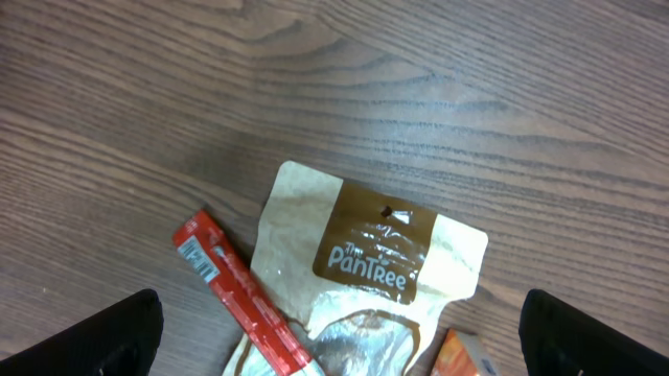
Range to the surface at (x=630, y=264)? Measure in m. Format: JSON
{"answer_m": 0.248}
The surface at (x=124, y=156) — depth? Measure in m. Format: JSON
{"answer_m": 0.230}
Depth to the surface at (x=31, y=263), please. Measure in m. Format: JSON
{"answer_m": 0.242}
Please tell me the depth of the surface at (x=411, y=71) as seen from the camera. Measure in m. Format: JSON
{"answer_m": 0.224}
